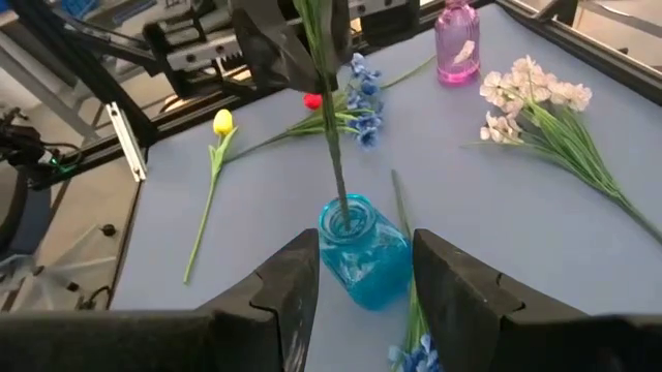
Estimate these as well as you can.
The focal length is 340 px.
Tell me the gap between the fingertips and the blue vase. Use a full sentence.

From the fingertips, the distance to the blue vase comes to 16.5 cm.

